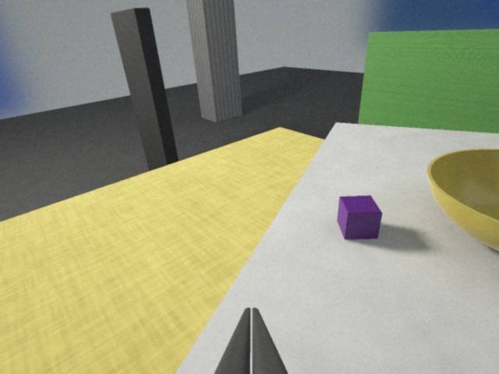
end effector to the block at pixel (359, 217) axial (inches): 5.4
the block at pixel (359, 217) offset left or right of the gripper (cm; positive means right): +10.0
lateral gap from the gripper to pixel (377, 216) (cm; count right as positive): +11.7
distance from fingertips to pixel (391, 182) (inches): 12.2
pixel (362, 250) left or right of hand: right
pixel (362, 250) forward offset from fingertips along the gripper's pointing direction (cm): 13.5
